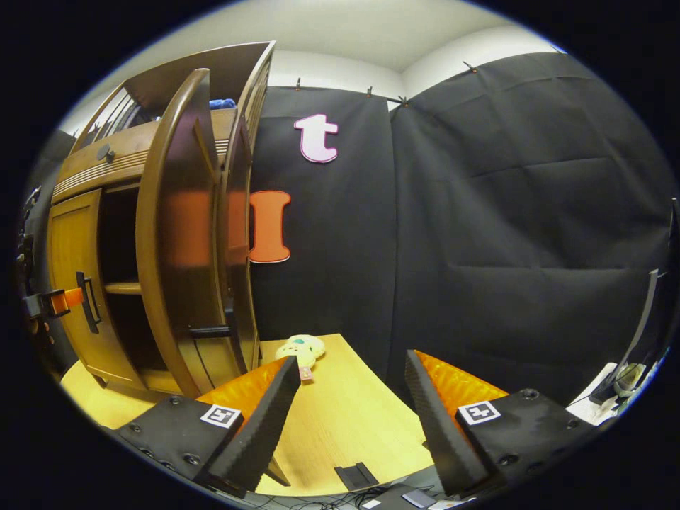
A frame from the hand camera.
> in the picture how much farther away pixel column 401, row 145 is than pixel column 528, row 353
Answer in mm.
524
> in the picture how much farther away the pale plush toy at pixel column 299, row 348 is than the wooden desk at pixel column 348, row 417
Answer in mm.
290
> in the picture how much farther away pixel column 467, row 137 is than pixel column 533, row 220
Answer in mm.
174
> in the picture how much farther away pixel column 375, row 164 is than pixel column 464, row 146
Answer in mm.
315
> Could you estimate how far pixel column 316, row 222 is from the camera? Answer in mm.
1001
